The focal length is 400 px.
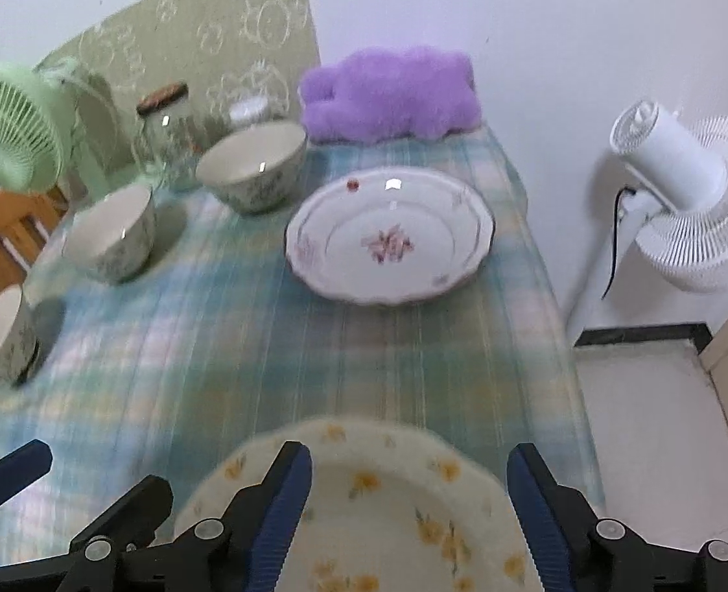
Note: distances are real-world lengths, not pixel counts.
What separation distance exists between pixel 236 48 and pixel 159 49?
12.1 cm

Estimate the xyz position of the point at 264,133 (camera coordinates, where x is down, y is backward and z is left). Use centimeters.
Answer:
(-18.8, -42.5, 11.7)

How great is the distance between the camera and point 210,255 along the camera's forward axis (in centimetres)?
39.4

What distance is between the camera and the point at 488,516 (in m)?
0.17

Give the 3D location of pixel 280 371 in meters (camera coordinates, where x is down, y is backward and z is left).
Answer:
(0.055, -0.291, 0.063)

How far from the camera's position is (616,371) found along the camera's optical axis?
96.3cm

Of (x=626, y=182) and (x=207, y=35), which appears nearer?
(x=207, y=35)

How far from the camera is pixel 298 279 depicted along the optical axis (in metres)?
0.35

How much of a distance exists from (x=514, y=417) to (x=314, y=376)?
5.62 inches

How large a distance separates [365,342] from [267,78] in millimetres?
429

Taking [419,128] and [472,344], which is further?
[419,128]

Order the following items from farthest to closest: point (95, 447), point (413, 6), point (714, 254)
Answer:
point (413, 6)
point (714, 254)
point (95, 447)

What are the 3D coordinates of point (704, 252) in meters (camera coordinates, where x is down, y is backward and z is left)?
(-0.071, -0.358, -0.413)

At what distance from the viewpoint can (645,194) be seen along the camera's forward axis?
432 millimetres

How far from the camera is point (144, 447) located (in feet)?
0.87

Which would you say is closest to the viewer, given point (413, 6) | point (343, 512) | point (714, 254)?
point (343, 512)

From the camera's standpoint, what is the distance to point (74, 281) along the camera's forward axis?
1.402 feet

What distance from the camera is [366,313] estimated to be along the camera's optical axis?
0.31m

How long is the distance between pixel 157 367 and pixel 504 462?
287 mm

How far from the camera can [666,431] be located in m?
0.82

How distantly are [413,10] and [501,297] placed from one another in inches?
15.70

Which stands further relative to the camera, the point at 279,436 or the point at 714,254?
the point at 714,254

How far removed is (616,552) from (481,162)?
17.15 inches
